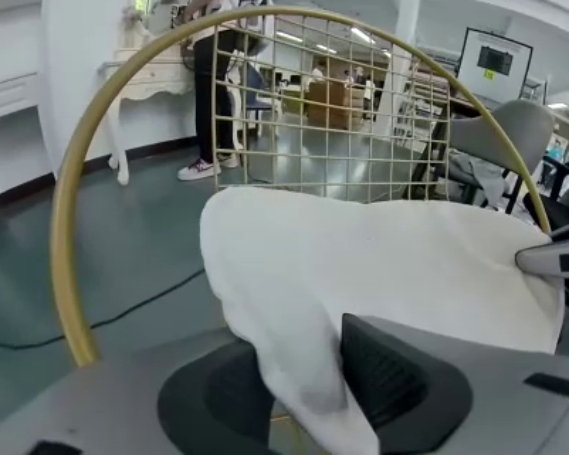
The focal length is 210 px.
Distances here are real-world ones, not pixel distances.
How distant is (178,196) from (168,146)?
0.839 metres

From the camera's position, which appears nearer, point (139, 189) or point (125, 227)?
point (125, 227)

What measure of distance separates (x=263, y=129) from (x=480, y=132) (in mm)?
2167

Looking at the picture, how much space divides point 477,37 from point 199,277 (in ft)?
6.204

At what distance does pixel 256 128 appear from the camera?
223.4cm

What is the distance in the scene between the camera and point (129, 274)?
2.428ft

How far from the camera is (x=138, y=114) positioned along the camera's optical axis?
55.03 inches

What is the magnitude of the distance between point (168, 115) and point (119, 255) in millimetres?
1335

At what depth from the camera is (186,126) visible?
1755 mm

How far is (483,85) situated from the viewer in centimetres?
77.4

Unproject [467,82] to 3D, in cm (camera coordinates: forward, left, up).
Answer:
(82.8, -106.4, 85.6)

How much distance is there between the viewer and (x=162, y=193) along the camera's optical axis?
3.946ft

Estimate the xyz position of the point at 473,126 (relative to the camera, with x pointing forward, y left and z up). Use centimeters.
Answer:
(57.1, -70.3, 37.6)

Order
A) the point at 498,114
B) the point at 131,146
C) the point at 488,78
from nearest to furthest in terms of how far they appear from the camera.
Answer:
the point at 498,114, the point at 488,78, the point at 131,146

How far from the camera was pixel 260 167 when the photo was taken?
5.351 ft

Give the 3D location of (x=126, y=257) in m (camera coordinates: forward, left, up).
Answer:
(0.799, 0.648, -0.129)

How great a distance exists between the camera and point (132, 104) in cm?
132.2

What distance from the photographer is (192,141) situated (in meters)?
1.858

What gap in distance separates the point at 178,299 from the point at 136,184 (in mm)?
957

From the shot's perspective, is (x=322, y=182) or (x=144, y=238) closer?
(x=144, y=238)

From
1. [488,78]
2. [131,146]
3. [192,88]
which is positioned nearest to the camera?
[488,78]

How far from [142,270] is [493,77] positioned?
2.007 meters

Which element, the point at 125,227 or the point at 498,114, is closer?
the point at 498,114
